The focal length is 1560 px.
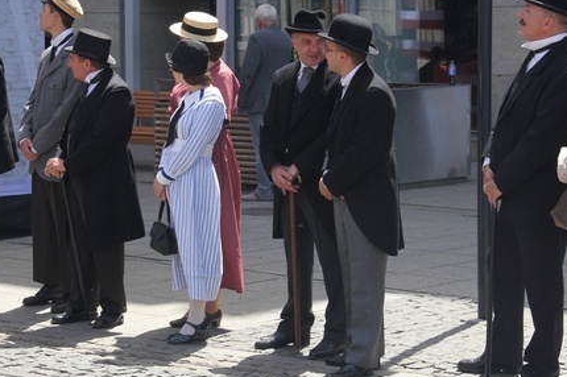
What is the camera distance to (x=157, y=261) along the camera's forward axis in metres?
11.6

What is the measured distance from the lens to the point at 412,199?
1563 centimetres

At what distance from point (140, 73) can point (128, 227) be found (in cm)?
1439

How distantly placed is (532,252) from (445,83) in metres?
12.1

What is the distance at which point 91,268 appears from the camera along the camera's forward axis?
9343mm

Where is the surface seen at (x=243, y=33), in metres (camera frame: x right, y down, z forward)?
(-0.57, -2.20, 22.11)

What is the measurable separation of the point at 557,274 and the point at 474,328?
1.69 m

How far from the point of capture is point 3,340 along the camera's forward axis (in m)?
8.77

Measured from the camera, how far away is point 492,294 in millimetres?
7470

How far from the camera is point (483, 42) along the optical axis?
923 cm

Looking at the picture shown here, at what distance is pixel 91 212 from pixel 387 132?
7.39 feet

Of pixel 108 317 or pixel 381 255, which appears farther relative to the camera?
pixel 108 317

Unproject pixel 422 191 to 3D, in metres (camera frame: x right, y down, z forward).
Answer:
(1.46, 0.03, 16.35)

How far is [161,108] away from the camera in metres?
17.7

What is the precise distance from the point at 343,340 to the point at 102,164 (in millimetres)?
1925

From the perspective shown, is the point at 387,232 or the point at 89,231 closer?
the point at 387,232

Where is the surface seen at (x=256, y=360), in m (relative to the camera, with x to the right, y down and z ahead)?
(-0.14, 0.90, 8.16)

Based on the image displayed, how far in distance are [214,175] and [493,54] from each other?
10895 mm

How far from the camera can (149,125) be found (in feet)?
69.0

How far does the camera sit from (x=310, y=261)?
27.9ft
